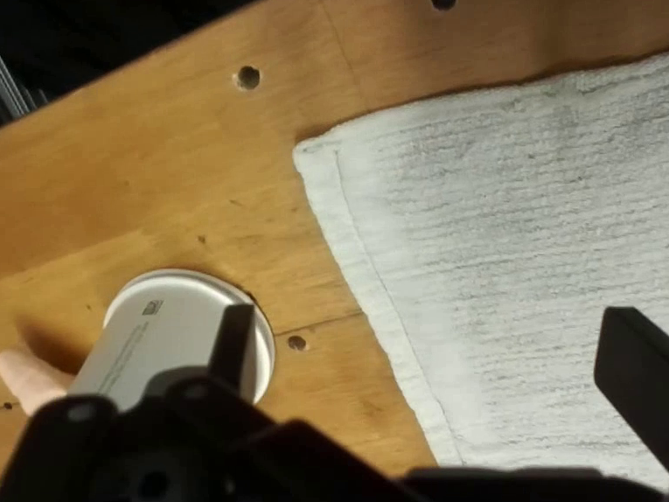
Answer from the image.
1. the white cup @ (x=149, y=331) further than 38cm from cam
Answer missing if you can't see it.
No.
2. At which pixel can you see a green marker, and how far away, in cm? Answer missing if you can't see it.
missing
